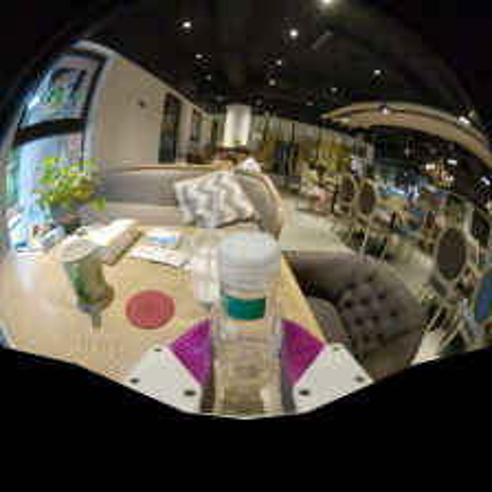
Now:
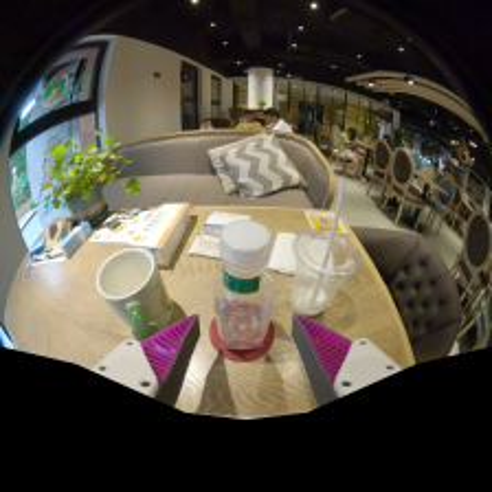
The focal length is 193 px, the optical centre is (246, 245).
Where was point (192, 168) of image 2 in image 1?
[158, 199]
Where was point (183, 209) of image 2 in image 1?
[130, 223]
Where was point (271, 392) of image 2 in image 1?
hidden
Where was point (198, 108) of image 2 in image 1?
[177, 143]
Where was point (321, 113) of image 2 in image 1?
[297, 152]
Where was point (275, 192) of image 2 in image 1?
[228, 224]
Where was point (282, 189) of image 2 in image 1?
[235, 222]
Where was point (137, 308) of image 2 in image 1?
[78, 269]
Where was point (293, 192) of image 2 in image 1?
[246, 224]
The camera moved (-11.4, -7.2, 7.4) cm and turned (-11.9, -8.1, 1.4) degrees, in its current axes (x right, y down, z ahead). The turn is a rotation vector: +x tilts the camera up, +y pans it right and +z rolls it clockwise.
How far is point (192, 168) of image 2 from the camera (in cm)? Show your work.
Same point in image 1: (158, 199)
Lens distortion: too large to triangulate
Estimated depth ≈ 129.4 cm
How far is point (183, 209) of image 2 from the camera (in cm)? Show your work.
Same point in image 1: (130, 223)
Lens distortion: too large to triangulate
Estimated depth ≈ 40.1 cm
